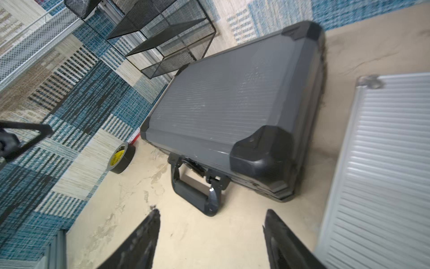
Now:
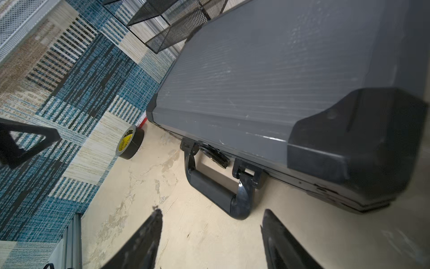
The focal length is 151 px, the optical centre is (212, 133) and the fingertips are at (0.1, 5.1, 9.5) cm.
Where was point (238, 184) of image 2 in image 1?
[210, 188]
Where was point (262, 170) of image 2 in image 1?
[225, 176]
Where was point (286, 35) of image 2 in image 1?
[238, 86]
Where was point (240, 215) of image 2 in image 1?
[211, 213]
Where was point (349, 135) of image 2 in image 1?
[255, 150]
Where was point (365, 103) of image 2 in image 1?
[265, 134]
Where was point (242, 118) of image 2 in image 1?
[207, 139]
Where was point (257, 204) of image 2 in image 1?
[224, 203]
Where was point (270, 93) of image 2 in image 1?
[226, 124]
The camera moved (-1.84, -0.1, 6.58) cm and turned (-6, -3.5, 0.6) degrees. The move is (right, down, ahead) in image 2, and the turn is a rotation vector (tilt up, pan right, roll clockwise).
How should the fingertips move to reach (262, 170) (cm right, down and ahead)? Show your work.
In image 1: (225, 176)
Lens distortion: small
Corrected for the turn = (225, 176) rotated by (6, 3.5, -0.6) degrees = (234, 159)
Shift in x = 234 - 262 = -28 px
Pixels from centre = 234 - 212 = 22 px
Depth = (focal length * move right - pixels from centre * move ahead) / shift = (151 * (-1.84) - 22 * 6.58) / (-28) = (-277.84 - 144.76) / (-28) = -422.6 / (-28) = 15.1 cm
Right of the camera ≈ 5.0 cm
Down from the camera ≈ 3.5 cm
From the fingertips = (right, down, depth) - fingertips = (5.0, 3.5, 15.1) - (0.1, 5.1, 9.5) = (4.9, -1.6, 5.6) cm
Between the fingers? no
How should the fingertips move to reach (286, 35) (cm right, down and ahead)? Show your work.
In image 1: (238, 86)
Lens distortion: small
Corrected for the turn = (238, 86) rotated by (6, 3.5, -0.6) degrees = (248, 67)
Shift in x = 248 - 286 = -38 px
Pixels from centre = 248 - 212 = 36 px
Depth = (focal length * move right - pixels from centre * move ahead) / shift = (151 * (-1.84) - 36 * 6.58) / (-38) = (-277.84 - 236.88) / (-38) = -514.72 / (-38) = 13.5 cm
Right of the camera ≈ 6.7 cm
Down from the camera ≈ -8.1 cm
From the fingertips = (right, down, depth) - fingertips = (6.7, -8.1, 13.5) - (0.1, 5.1, 9.5) = (6.6, -13.2, 4.0) cm
Between the fingers? no
